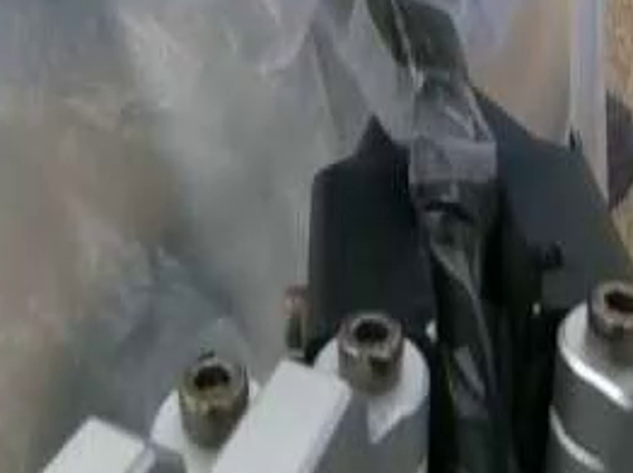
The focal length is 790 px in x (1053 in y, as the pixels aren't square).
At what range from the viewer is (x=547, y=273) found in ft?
0.30

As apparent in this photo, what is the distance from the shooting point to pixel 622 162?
375 mm

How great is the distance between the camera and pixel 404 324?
8.8cm

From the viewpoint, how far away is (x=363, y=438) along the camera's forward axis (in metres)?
0.08
